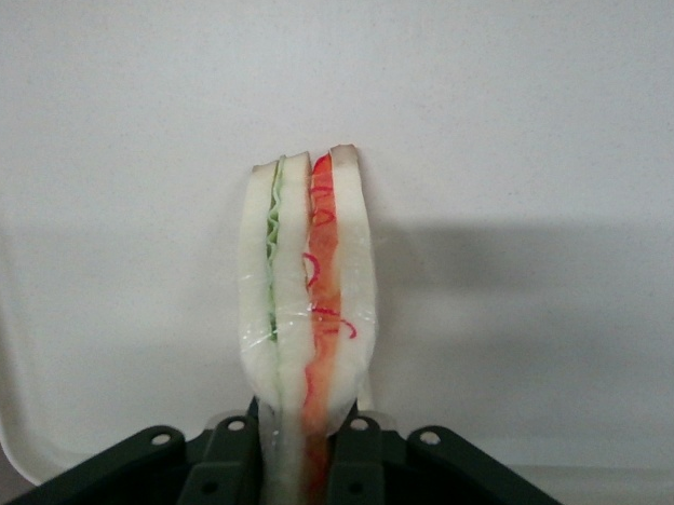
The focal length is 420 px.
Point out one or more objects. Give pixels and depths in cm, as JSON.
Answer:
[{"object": "sandwich", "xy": [308, 274], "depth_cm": 14.7}]

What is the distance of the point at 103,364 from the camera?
22.7 cm

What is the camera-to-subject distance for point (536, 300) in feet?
0.64

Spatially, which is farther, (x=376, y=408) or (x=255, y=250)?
(x=376, y=408)

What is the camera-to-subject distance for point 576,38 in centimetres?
17.1

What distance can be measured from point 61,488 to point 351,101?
0.540 feet

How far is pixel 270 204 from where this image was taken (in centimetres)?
16.8

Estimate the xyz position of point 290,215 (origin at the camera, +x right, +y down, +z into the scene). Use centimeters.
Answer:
(-1.8, -1.4, 16.2)

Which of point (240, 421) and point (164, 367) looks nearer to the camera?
point (240, 421)

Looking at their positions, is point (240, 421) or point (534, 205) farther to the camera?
point (534, 205)

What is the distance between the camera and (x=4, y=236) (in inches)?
8.47

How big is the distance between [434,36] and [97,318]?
0.702 ft

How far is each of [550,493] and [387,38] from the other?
240 mm

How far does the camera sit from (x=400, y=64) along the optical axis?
179mm

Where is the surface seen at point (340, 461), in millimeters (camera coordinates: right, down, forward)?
(1, 48, 96)

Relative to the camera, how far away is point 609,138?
0.582 feet

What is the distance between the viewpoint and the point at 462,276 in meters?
0.20

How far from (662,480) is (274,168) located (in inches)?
9.74
